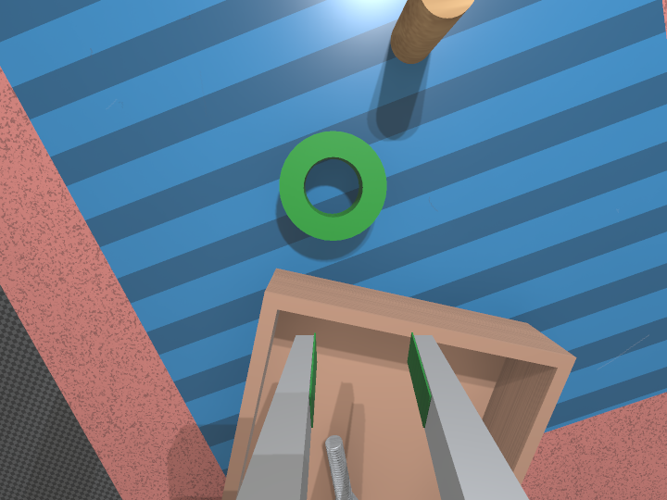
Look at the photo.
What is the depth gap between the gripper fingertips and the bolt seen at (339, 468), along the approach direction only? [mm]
That'd be 27 mm.
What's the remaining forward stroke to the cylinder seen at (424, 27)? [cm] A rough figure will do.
That'd be 8 cm.
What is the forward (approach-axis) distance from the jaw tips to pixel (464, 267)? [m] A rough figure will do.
Pixel (464, 267): 0.09 m.
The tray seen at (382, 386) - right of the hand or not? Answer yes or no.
Yes
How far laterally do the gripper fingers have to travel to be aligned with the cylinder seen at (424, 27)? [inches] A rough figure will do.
Approximately 1 in to the right.
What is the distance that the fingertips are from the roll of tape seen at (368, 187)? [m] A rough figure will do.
It's 0.09 m.
